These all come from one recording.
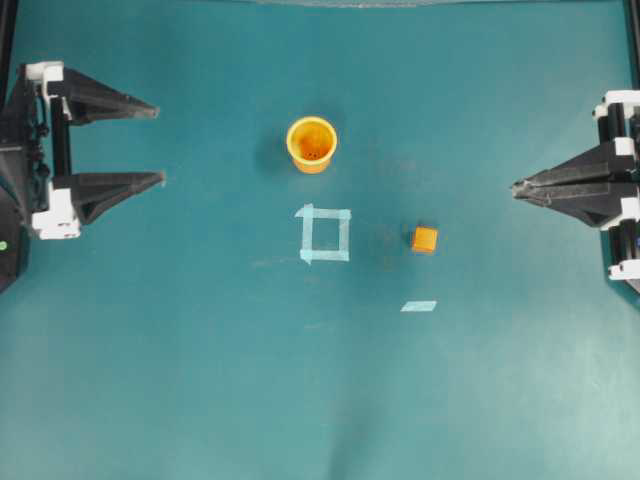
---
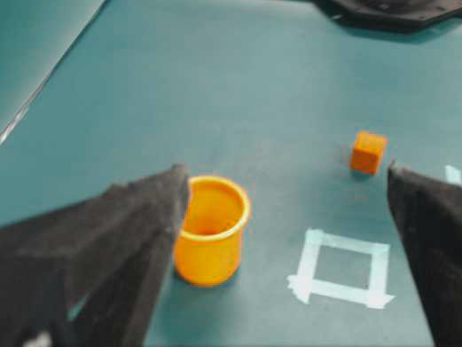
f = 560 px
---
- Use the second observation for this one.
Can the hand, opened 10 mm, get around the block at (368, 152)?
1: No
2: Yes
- 1: No
